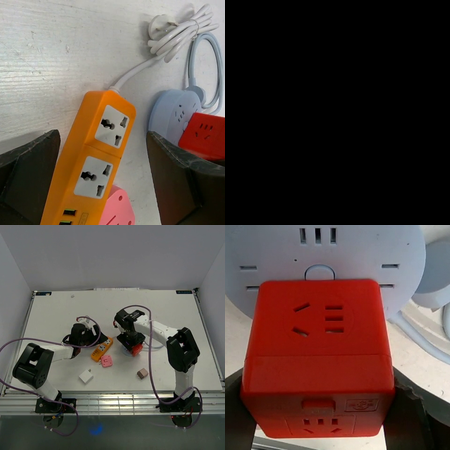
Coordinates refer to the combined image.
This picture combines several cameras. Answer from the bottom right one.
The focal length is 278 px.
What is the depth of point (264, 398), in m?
0.104
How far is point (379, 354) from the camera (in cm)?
11.0
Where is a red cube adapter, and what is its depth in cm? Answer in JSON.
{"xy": [317, 346], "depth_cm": 11.1}
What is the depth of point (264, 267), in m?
0.126
